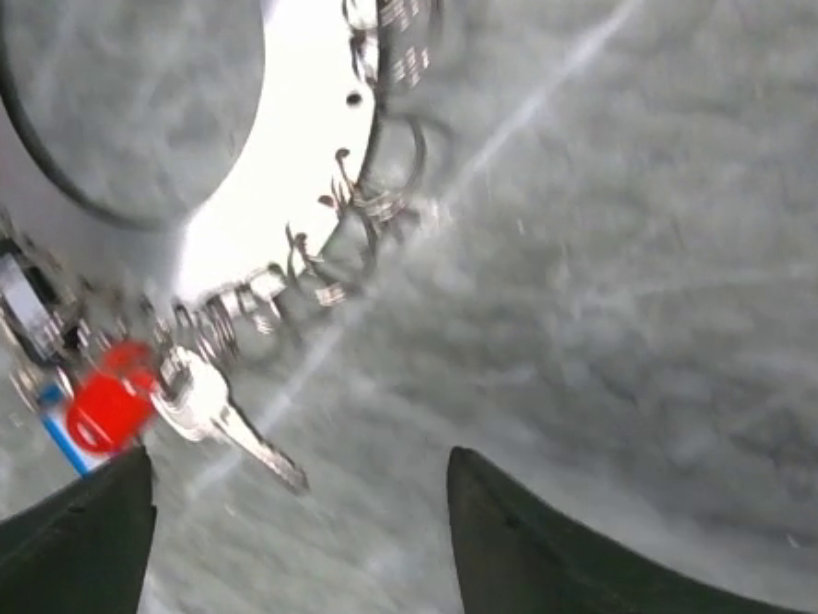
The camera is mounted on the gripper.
**Question:** If the gripper visits the red tag at (111,410) and then comes home, is the outward part of the trip rightward as seen from the wrist camera? Format: JSON
**Answer:** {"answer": "no"}

**Question:** In standard image coordinates, is the x value of the thin silvery key at (192,401) greater than half the image width? Format: JSON
**Answer:** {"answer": "no"}

